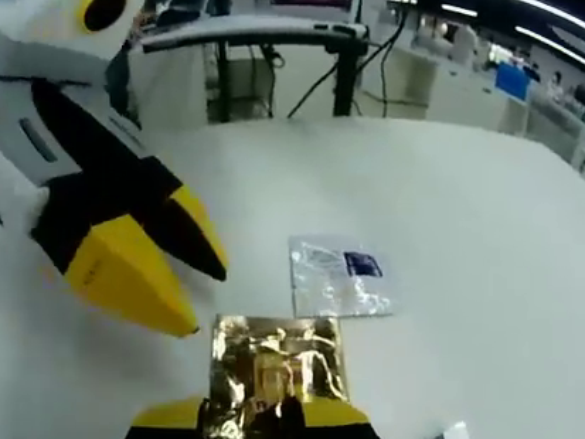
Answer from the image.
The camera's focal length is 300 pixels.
pixel of the gold foil sachet	[276, 380]
the surface at [415, 426] distance to camera (inches)	4
pixel of the white tabletop	[485, 210]
